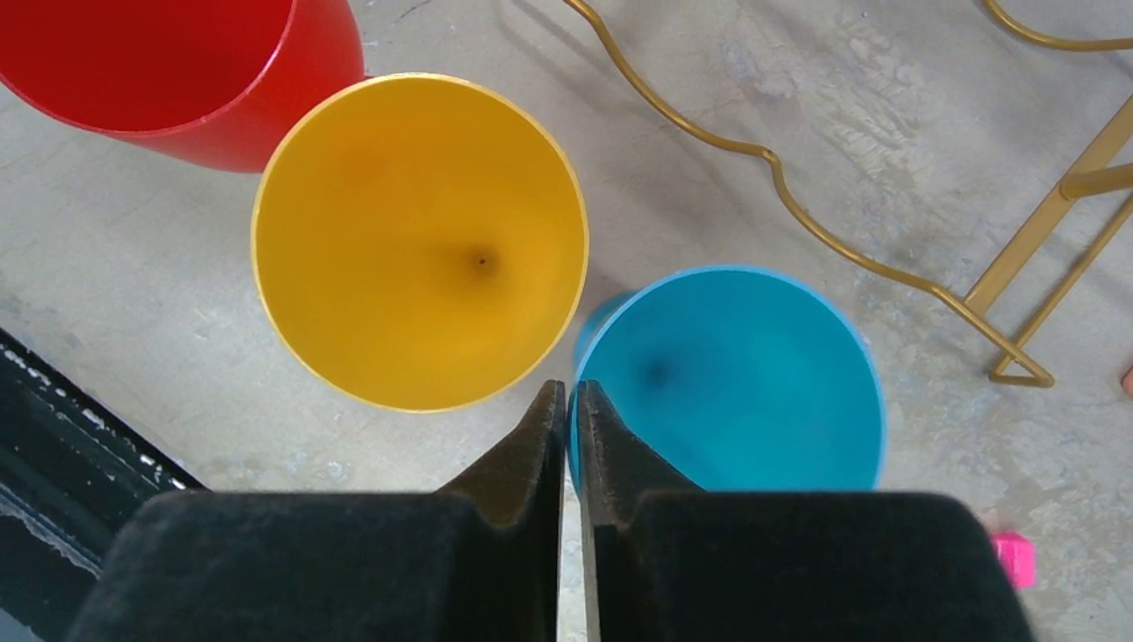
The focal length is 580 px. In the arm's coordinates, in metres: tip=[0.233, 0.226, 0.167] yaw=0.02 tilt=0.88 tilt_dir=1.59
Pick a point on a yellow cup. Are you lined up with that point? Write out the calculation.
Yellow cup: pixel (422, 241)
Where the gripper would land if lowered straight down: (576, 353)
Error right in the image ~ -0.057 m
Error up in the image ~ 0.048 m
Image right, in the arm's axes = (cos(yaw), sin(yaw)) = (cos(0.02), sin(0.02)) = (1.000, 0.020)
Image up, in the arm's axes = (-sin(yaw), cos(yaw)) = (-0.020, 1.000)
Move = error right * image right + error up * image up = -0.057 * (1.000, 0.020) + 0.048 * (-0.020, 1.000) = (-0.058, 0.047) m
Goal = tip + move = (0.233, 0.226) + (-0.058, 0.047) = (0.175, 0.273) m
Length of the move = sqrt((-0.058)**2 + 0.047**2) = 0.075 m
Lined up (within 0.02 m)? 0.075 >= 0.02, so no
